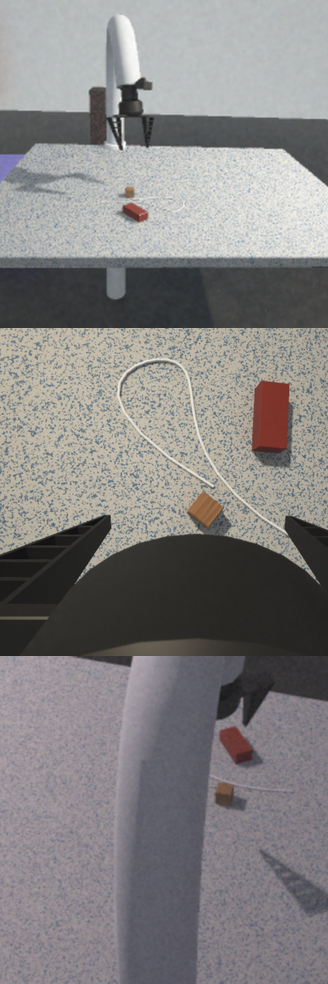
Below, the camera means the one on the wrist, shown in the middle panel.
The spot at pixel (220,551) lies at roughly 5 centimetres from the camera.
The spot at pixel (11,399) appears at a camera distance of 31 centimetres.
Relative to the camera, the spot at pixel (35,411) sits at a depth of 31 centimetres.
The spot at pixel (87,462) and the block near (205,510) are 13 centimetres apart.
